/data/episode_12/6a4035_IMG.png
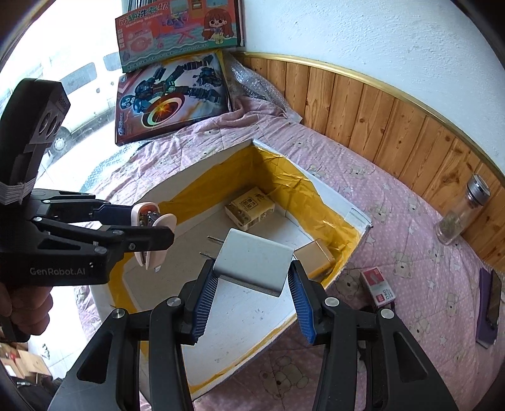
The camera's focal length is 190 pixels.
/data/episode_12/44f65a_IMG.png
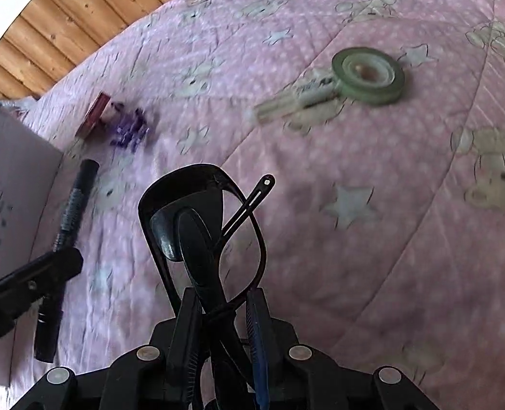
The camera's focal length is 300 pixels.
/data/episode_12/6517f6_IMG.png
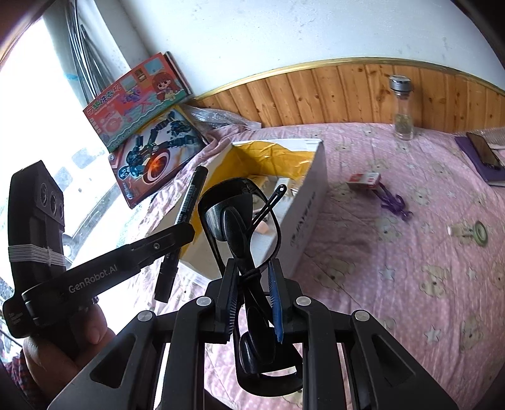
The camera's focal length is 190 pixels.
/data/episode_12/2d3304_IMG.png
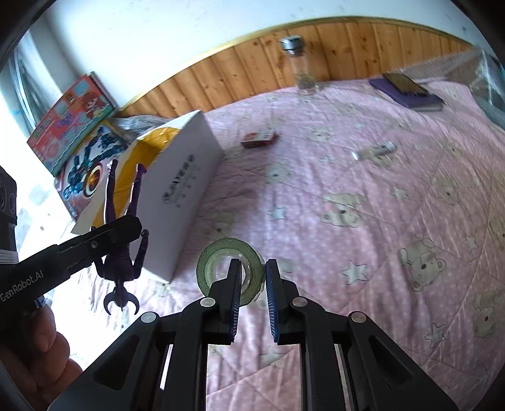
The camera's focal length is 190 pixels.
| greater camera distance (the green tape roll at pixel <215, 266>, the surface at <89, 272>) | surface at <89, 272> |
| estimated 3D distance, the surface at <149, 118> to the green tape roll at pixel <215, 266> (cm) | 89.7 |
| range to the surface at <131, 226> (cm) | 11.7 |
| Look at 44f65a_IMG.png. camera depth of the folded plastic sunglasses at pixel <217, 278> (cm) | 11.4 |
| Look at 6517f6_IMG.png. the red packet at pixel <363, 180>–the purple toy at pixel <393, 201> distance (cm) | 7.5 |
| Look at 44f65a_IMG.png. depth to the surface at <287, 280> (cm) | 13.7 |
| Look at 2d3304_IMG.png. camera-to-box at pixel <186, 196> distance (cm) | 30.6 |
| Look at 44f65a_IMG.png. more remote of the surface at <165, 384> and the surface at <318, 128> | surface at <318, 128> |
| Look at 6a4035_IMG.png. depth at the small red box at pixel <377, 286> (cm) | 24.0 |
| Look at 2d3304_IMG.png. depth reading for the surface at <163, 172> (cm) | 25.8 |
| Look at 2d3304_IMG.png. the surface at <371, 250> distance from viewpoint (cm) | 18.4 |
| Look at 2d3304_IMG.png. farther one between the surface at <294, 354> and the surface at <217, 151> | surface at <217, 151> |
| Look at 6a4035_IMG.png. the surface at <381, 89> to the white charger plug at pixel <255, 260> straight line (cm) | 51.4 |
